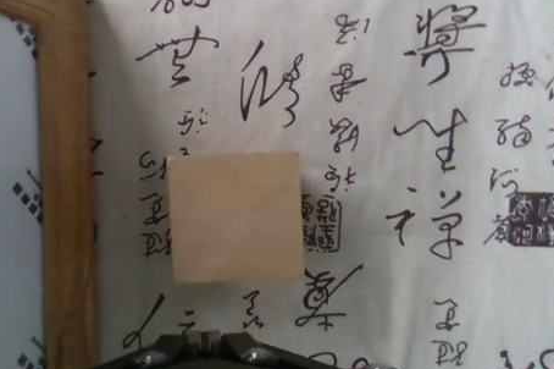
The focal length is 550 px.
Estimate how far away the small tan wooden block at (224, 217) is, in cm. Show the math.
Physical size ~ 6.2 cm
Edge pixels: (171, 220), (300, 214)
Size in pixels = sqrt((300 - 171)**2 + (220 - 214)**2) = 129 px
Depth = focal length * physical size / size in pixels = 550 * 6.2 / 129 = 26.4 cm
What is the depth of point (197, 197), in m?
0.262
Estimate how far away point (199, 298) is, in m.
0.316
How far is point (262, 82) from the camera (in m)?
0.316
